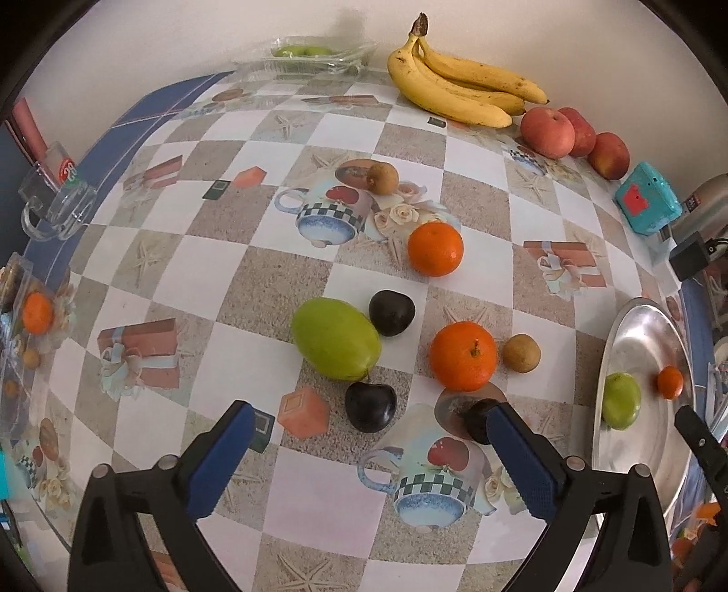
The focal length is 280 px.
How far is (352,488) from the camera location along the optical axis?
139mm

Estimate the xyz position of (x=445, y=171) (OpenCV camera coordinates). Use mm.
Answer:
(70, -136, 223)

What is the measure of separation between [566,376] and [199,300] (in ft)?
0.902

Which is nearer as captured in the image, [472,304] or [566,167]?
[472,304]

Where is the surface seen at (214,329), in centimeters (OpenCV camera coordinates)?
(-10.1, 0.6, 16.5)

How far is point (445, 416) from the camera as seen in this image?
158 millimetres

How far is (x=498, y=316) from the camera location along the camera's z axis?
18.2 cm

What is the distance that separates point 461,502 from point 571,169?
39.9cm

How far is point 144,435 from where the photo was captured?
13.5cm

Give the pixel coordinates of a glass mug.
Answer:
(59, 201)

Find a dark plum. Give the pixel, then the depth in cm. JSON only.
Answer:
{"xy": [369, 405], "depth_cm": 13.9}

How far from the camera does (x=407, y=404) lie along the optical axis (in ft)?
0.521

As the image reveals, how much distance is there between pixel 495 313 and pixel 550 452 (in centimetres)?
12.8

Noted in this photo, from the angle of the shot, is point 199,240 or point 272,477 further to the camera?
point 199,240

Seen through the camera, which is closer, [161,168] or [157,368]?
[157,368]

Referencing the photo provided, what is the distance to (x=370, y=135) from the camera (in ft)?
0.767

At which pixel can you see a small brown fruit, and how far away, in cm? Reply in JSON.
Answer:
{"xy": [521, 353], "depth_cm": 15.4}

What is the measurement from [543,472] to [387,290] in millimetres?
128

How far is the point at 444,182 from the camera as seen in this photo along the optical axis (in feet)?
0.717

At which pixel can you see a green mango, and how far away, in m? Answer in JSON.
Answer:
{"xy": [336, 338], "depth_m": 0.135}

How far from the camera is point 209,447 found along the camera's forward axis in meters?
0.070
